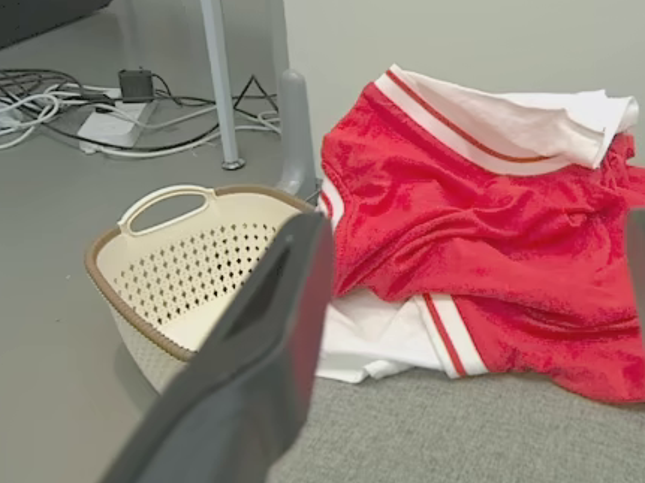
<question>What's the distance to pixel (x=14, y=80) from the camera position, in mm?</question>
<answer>1832 millimeters</answer>
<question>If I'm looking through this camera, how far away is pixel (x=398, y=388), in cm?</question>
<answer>32.2 centimeters</answer>
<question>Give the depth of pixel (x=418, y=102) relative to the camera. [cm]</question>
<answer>40.0 centimeters</answer>
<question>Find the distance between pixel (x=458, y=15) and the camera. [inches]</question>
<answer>33.2 inches</answer>
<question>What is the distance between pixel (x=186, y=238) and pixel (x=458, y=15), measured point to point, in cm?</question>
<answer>43.6 centimeters</answer>
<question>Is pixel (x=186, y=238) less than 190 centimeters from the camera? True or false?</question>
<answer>true</answer>
